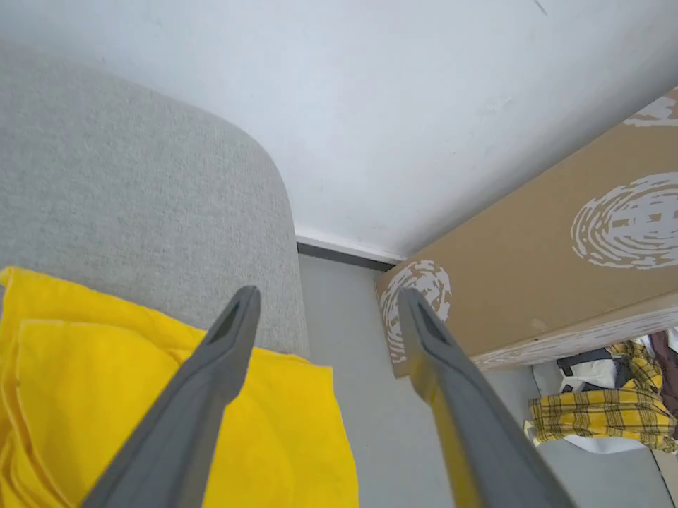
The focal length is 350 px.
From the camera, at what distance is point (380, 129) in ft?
1.688

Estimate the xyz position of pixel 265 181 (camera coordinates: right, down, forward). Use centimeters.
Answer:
(-6.9, -6.8, 32.4)

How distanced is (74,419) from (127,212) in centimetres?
13.6

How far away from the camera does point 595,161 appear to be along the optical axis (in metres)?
0.502

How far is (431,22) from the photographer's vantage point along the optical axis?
0.386 meters

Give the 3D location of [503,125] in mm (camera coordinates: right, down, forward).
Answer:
(251, -197, 535)

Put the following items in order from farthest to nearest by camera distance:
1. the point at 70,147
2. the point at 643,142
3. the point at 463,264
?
the point at 463,264 → the point at 643,142 → the point at 70,147

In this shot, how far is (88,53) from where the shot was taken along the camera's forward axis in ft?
1.202

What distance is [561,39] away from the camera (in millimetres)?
420

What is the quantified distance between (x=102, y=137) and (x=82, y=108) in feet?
0.106

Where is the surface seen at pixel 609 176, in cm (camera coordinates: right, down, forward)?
(37.4, -10.7, 48.0)

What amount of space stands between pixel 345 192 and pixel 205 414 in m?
0.579

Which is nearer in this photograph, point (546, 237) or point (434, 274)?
point (546, 237)

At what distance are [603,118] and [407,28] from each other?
1.247 feet

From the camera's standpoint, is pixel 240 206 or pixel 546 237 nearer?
pixel 240 206

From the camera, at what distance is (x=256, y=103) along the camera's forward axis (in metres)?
0.452

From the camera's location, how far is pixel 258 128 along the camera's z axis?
0.485 meters

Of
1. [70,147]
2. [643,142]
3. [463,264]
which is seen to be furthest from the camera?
[463,264]

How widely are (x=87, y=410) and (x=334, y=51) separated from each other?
412 mm

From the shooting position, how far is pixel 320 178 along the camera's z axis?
589 mm

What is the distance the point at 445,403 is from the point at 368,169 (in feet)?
1.788

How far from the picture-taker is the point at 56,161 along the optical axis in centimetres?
21.8

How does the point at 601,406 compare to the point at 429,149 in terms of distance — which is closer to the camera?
the point at 429,149
